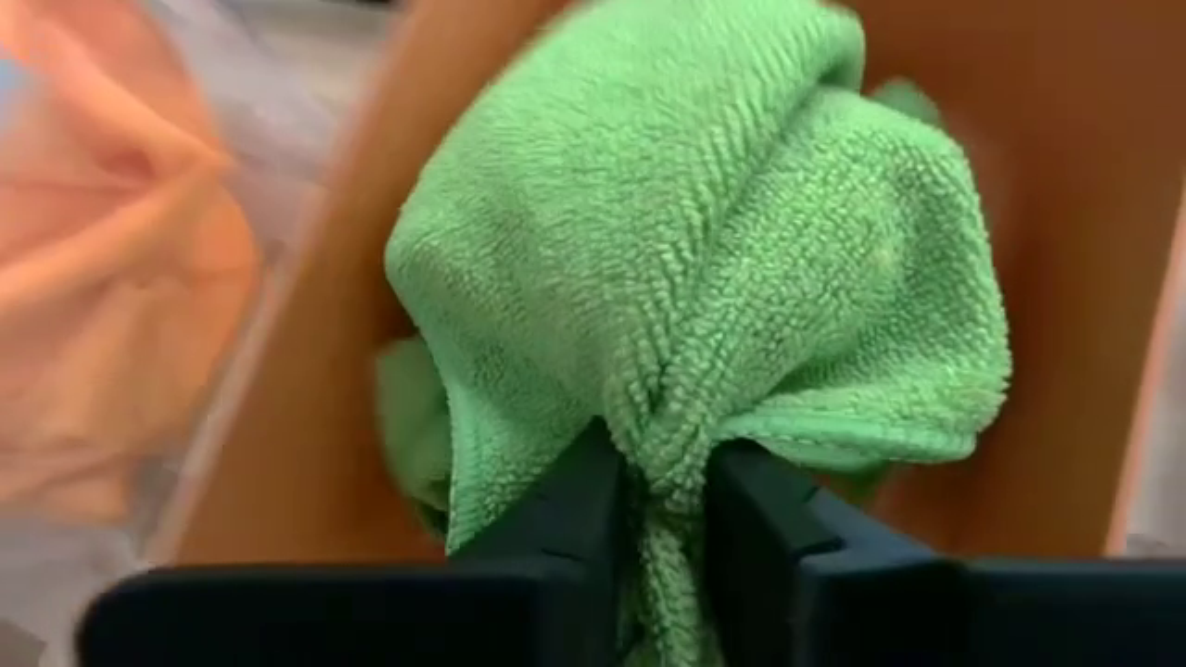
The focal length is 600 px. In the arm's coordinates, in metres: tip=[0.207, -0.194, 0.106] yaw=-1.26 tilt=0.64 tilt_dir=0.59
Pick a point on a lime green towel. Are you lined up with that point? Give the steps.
Lime green towel: pixel (705, 278)
Where the gripper would land if lowered straight down: (664, 437)
Offset right in the picture ≈ 0.010 m
Offset up in the picture ≈ 0.021 m
Picture right, in the arm's axes = (cos(yaw), sin(yaw)) = (cos(-1.26), sin(-1.26)) = (0.306, -0.952)
Picture up, in the arm's axes = (-sin(yaw), cos(yaw)) = (0.952, 0.306)
Move = offset right × picture right + offset up × picture up = 0.010 × (0.306, -0.952) + 0.021 × (0.952, 0.306) = (0.023, -0.003) m
Goal = tip + move = (0.207, -0.194) + (0.023, -0.003) = (0.230, -0.197) m
Distance to move = √(0.023² + (-0.003)²) = 0.023 m
Lined up (within 0.02 m)? 0.023 ≥ 0.02, so no
